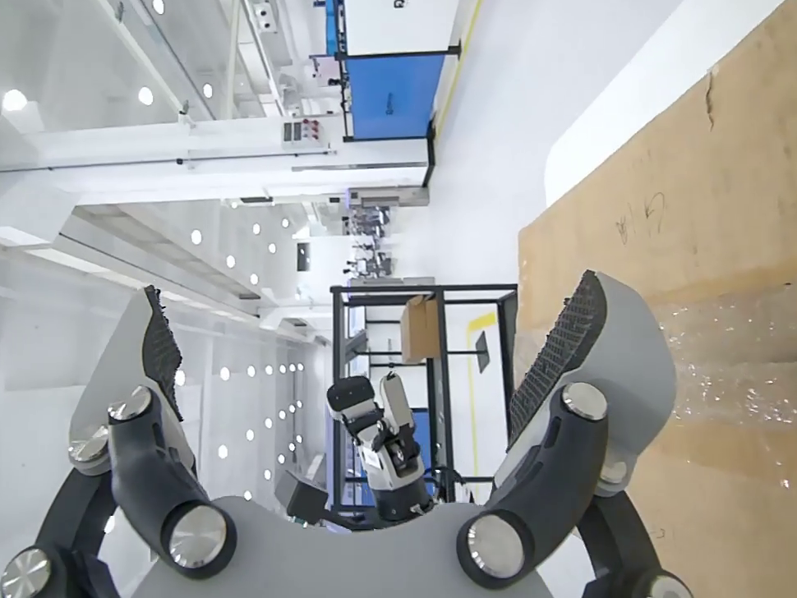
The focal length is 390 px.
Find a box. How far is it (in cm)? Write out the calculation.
Location: (418, 323)
Opposite edges: (418, 295), (421, 360)
Size in pixels = √((421 − 418)² + (360 − 295)²) = 65 px
True size ≈ 23.3 cm
Depth = focal length × true size ÷ size in pixels = 390 × 23.3 ÷ 65 = 139.8 cm
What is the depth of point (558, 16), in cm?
178.4
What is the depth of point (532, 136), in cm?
219.0
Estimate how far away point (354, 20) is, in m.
3.329
